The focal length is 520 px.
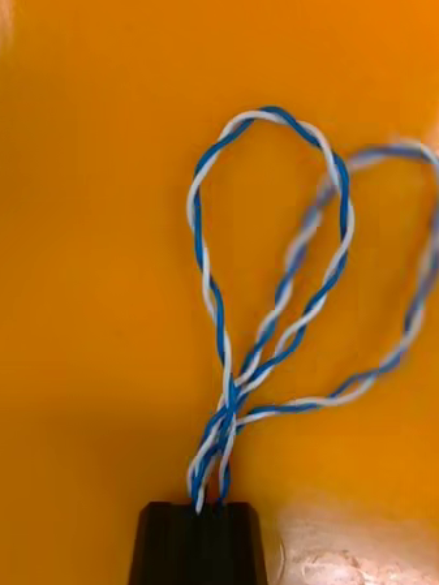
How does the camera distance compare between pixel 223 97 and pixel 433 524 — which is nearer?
pixel 223 97

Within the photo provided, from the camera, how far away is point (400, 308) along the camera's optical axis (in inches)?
3.66

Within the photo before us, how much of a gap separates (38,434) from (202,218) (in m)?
0.053

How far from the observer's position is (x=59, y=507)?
0.105 metres

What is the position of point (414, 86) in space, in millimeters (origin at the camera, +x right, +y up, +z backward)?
(31, 33, -82)

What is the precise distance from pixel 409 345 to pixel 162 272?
47 millimetres

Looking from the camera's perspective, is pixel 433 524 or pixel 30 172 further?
pixel 433 524

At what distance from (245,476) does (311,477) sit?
0.013 meters

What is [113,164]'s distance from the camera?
3.34 inches

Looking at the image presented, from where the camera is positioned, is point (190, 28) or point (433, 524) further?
point (433, 524)

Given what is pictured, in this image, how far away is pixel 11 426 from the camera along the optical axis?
0.099 m

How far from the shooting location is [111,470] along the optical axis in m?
0.102

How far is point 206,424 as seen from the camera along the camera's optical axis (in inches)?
3.88

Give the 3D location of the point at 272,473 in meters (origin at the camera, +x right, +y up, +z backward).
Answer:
(0.010, -0.035, -0.102)

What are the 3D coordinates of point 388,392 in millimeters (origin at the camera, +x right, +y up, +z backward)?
(31, -19, -98)

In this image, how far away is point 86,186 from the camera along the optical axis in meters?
0.086

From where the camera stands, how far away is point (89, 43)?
79 mm

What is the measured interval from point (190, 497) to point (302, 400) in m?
0.029

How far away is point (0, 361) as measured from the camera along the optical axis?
9.5cm
